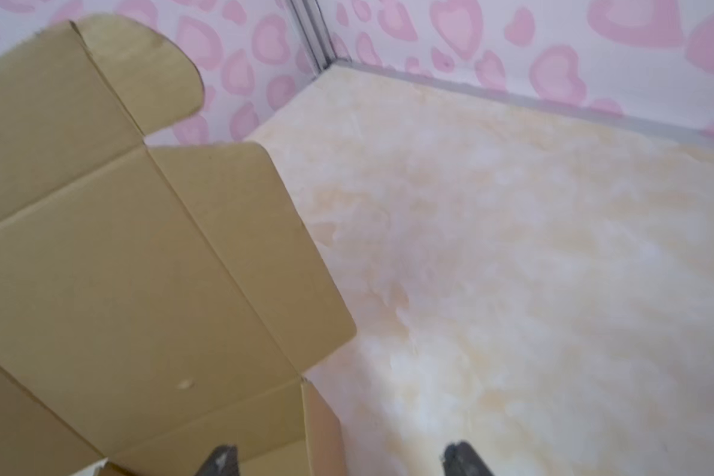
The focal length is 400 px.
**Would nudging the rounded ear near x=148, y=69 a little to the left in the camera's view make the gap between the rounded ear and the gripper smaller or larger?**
Larger.

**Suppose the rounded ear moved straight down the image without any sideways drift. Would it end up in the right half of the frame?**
No.

